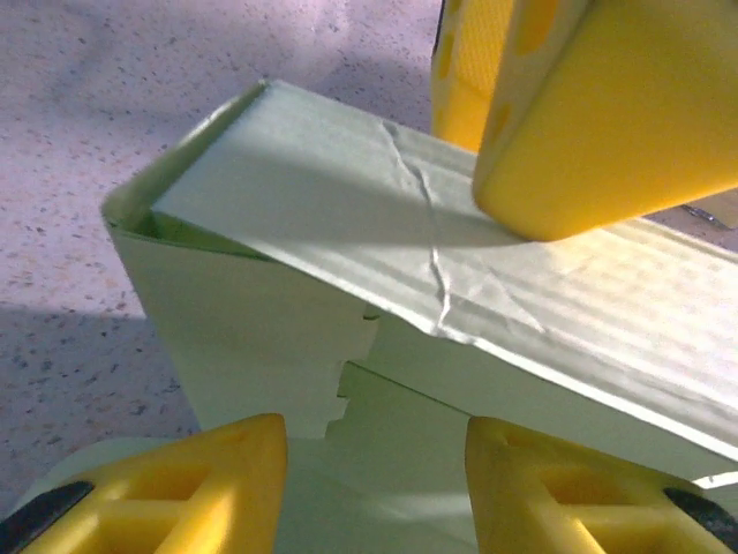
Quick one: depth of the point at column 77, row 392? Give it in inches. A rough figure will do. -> Approx. 6 in.
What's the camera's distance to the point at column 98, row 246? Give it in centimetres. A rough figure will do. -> Approx. 17 cm.
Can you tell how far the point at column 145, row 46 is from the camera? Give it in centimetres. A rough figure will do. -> Approx. 25 cm.
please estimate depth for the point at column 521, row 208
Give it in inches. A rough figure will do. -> Approx. 3 in.
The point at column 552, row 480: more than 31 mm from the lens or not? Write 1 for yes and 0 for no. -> 1
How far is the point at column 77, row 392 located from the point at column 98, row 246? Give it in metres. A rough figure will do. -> Approx. 0.06 m.
